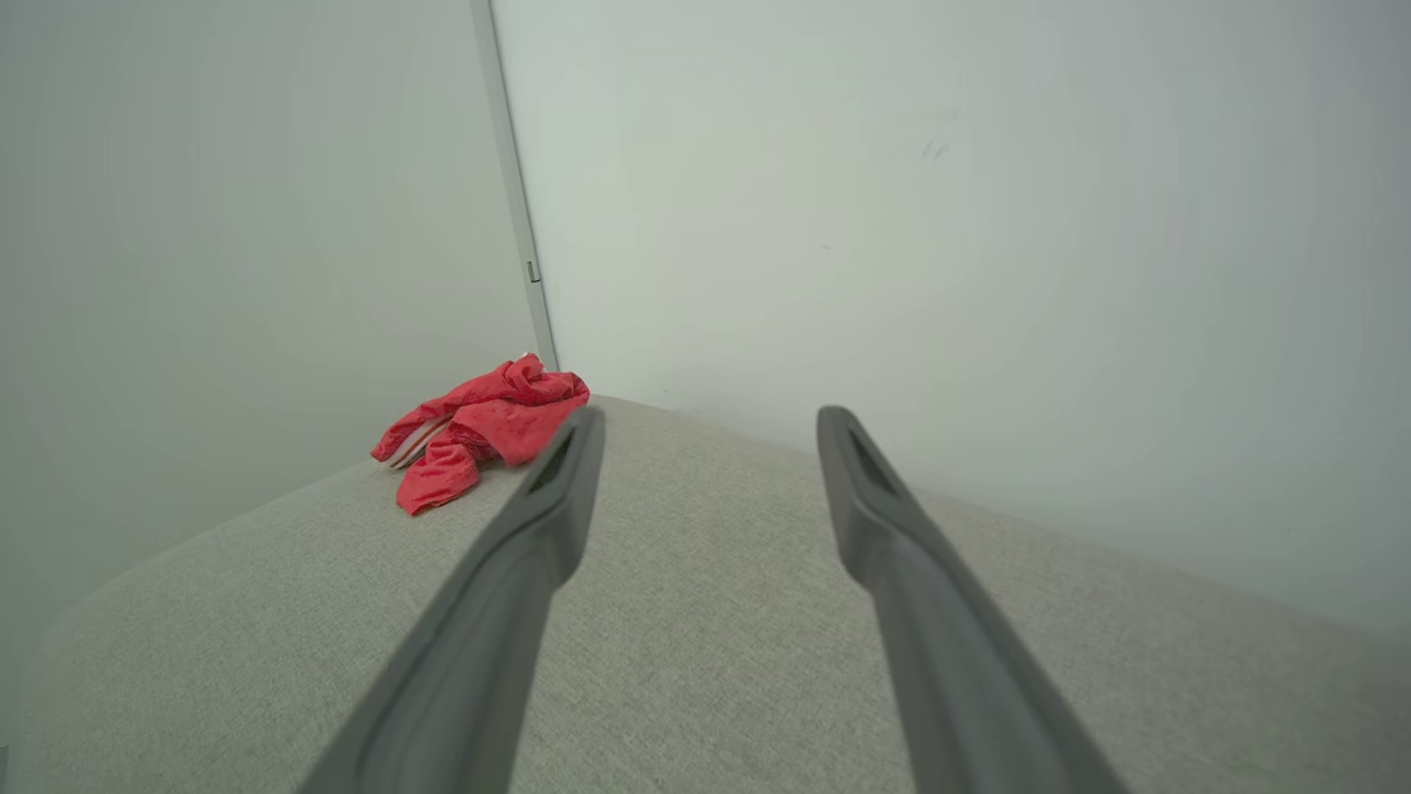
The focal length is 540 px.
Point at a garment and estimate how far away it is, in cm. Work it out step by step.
Location: (502, 411)
Edge pixels: (409, 465), (582, 379)
Apparent size = √((582 − 409)² + (465 − 379)²) = 193 px
True size ≈ 17.2 cm
Depth = focal length × true size / apparent size = 540 × 17.2 / 193 = 48.1 cm
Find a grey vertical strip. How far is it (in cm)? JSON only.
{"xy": [512, 194], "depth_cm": 85.4}
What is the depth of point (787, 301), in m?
0.633
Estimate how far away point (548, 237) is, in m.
0.882
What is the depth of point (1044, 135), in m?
0.428
